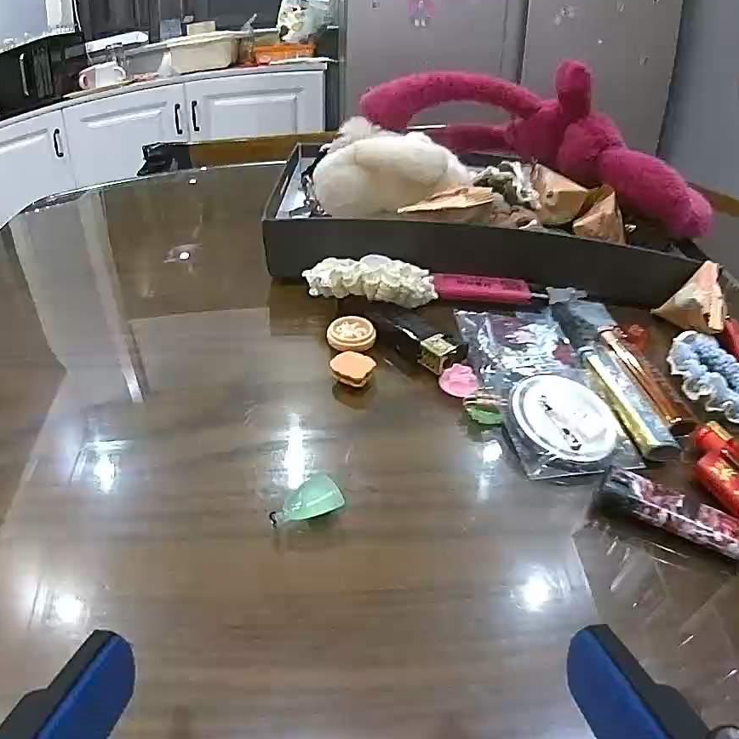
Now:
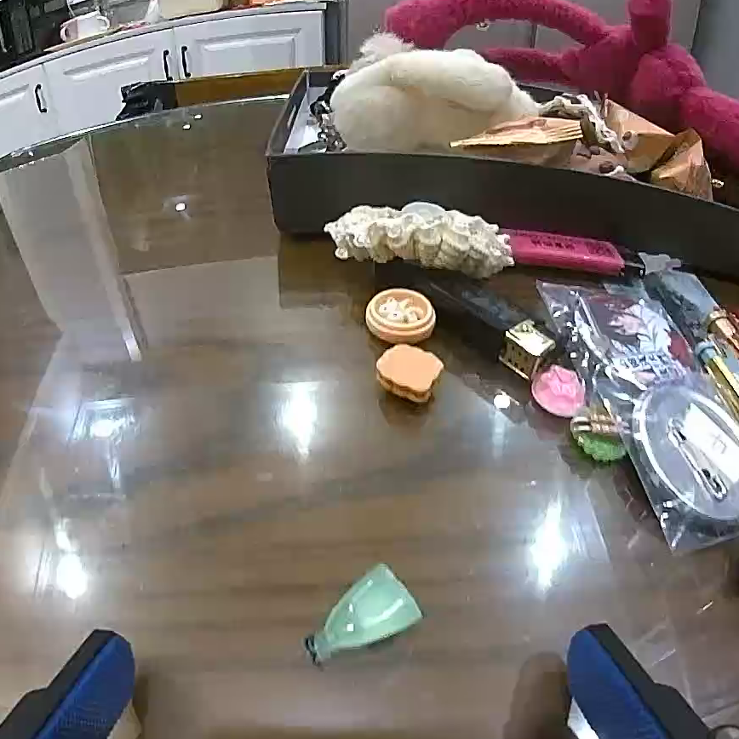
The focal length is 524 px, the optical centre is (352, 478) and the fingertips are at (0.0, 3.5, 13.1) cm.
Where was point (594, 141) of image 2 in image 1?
[515, 201]
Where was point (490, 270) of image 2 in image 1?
[418, 302]
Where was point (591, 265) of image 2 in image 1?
[502, 297]
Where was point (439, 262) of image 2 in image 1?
[379, 296]
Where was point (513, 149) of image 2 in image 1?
[444, 212]
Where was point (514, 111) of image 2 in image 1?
[450, 182]
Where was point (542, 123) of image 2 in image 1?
[466, 192]
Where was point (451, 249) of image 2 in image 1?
[386, 286]
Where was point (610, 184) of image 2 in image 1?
[522, 235]
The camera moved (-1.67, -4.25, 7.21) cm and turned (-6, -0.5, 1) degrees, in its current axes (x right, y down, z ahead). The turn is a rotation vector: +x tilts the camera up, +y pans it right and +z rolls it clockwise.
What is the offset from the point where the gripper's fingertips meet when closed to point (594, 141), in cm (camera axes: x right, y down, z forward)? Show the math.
In image 1: (515, 201)
Lens distortion: too large to triangulate
Depth by eye ≈ 20.5 cm
Right of the camera ≈ 12.3 cm
Down from the camera ≈ -17.2 cm
Offset = (right, down, depth) − fingertips = (12.3, -17.2, 20.5) − (0.0, 3.5, 13.1) = (12.3, -20.7, 7.4) cm
If I closed now, would that point be between the fingertips? no
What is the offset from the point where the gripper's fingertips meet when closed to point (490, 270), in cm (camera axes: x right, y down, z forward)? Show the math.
In image 1: (418, 302)
Lens distortion: too large to triangulate
Depth by eye ≈ 18.0 cm
Right of the camera ≈ 5.2 cm
Down from the camera ≈ -7.8 cm
Offset = (right, down, depth) − fingertips = (5.2, -7.8, 18.0) − (0.0, 3.5, 13.1) = (5.2, -11.3, 4.9) cm
If I closed now, would that point be between the fingertips? no
